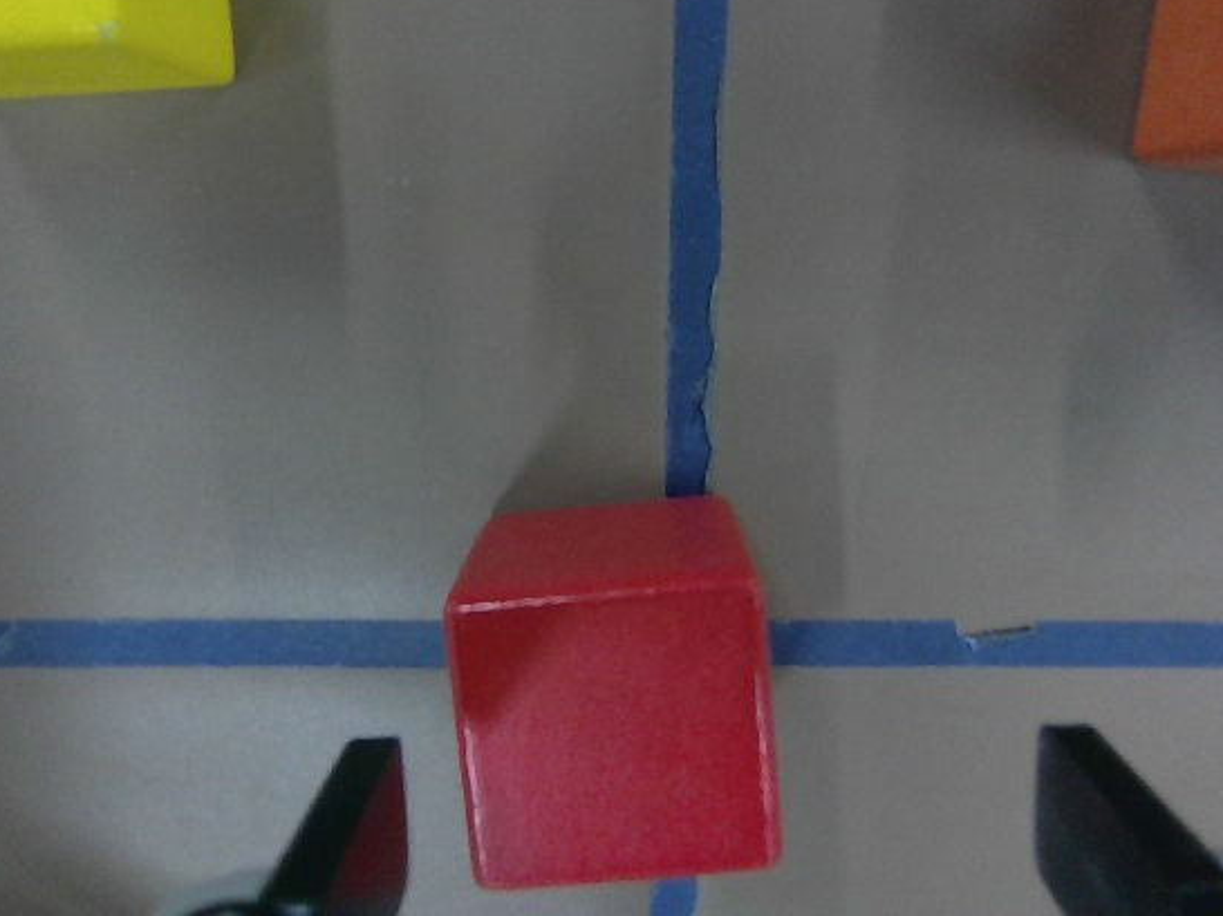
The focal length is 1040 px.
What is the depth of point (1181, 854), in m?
0.11
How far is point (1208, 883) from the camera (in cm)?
10.9
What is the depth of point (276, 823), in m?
0.22
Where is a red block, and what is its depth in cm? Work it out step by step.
Location: (610, 652)
Opposite edges: (456, 709), (768, 679)
Size in pixels = √((768 - 456)² + (709 - 679)²) = 313 px
Actual size ≈ 4.9 cm
Depth = focal length × actual size / size in pixels = 1040 × 4.9 / 313 = 16.3 cm
